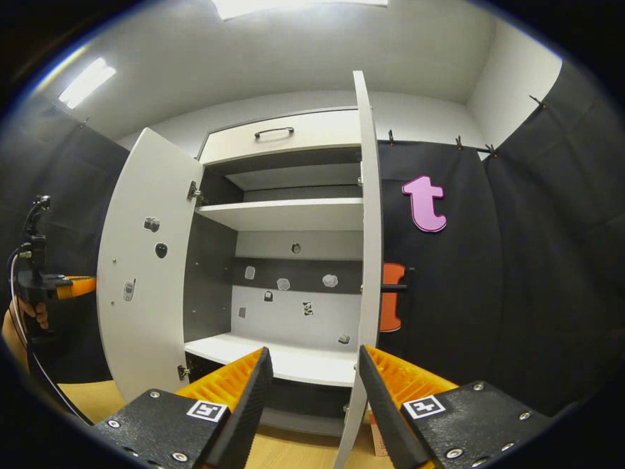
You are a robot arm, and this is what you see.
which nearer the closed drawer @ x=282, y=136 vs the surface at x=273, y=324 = The closed drawer @ x=282, y=136
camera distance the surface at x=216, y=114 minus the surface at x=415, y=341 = 1428mm
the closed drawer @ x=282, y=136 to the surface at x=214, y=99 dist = 2504mm
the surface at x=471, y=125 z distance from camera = 1506mm
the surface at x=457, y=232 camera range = 818mm
